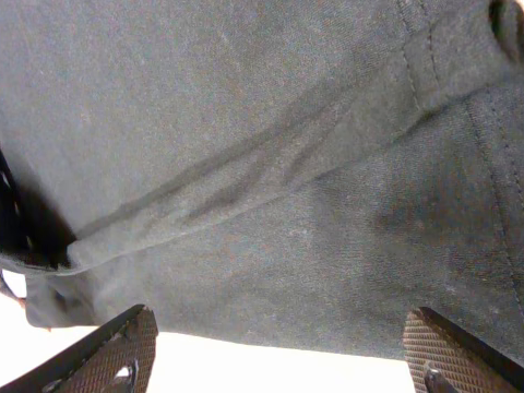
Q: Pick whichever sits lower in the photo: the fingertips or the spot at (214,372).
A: The spot at (214,372).
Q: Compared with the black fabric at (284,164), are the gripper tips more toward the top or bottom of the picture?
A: Bottom.
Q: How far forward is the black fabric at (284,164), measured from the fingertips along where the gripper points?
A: About 7.3 centimeters.
